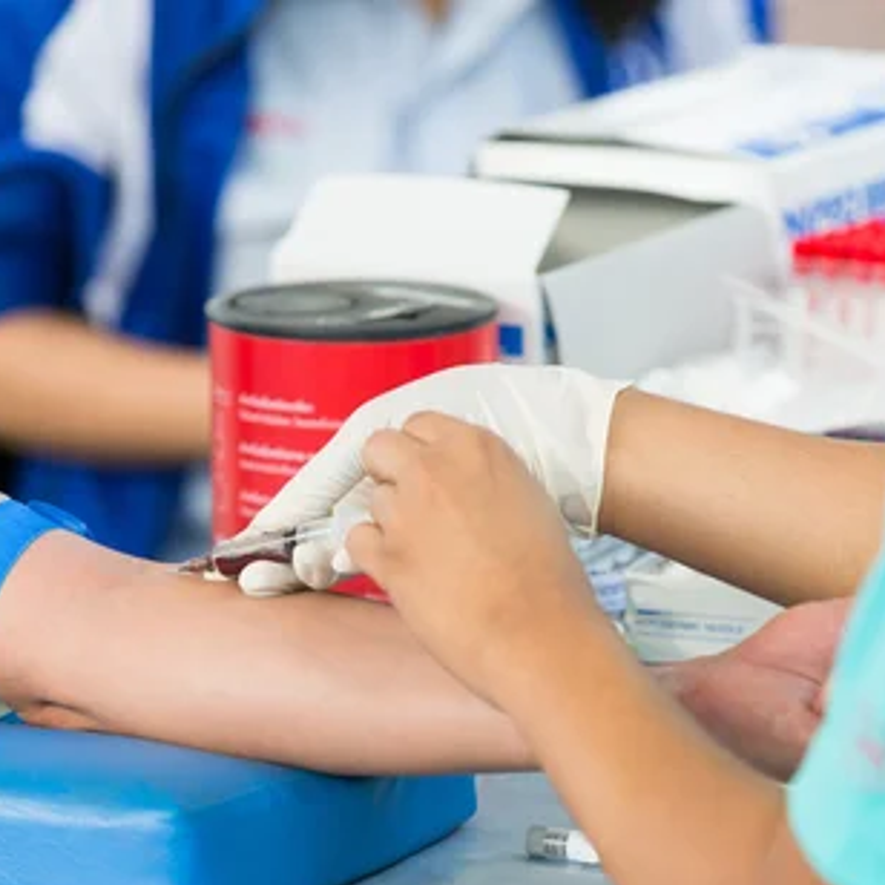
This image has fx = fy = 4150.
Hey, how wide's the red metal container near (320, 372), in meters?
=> 0.147 meters, roughly.
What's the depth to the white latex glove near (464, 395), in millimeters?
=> About 1983 millimeters.
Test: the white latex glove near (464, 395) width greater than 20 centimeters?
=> No
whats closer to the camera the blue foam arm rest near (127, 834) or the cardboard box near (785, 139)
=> It looks like the blue foam arm rest is nearer.
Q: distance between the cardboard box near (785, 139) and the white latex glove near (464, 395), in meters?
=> Looks like 0.585 meters.
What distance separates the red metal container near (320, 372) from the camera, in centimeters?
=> It's about 207.2 centimeters away.
